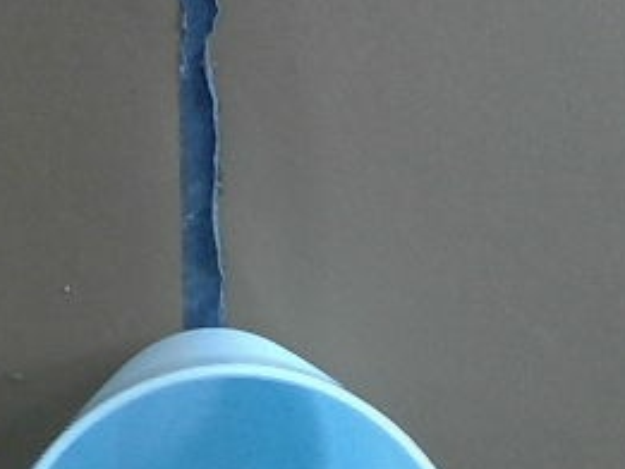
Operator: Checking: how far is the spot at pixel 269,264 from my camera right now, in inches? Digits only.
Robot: 10.2
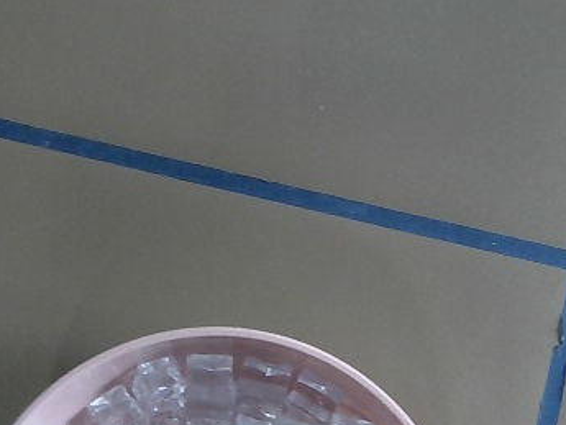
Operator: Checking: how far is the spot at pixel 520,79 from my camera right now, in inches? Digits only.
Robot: 15.7
